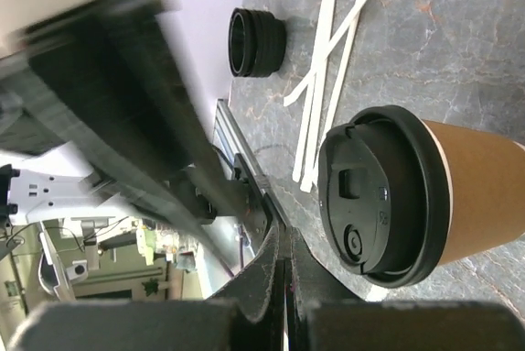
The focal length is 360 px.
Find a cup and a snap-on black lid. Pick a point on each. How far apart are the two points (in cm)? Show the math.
Cup: pixel (419, 196), depth ≈ 14.2 cm
Snap-on black lid: pixel (382, 185), depth ≈ 14.6 cm
Difference across the image ≈ 1.4 cm
Depth difference = 14.6 - 14.2 = 0.4 cm
Total distance = √(difference across the image² + depth difference²) = √(1.4² + 0.4²) = 1.5 cm
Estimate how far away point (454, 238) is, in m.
0.149
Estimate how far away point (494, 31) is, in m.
0.215
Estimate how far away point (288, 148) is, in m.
0.493
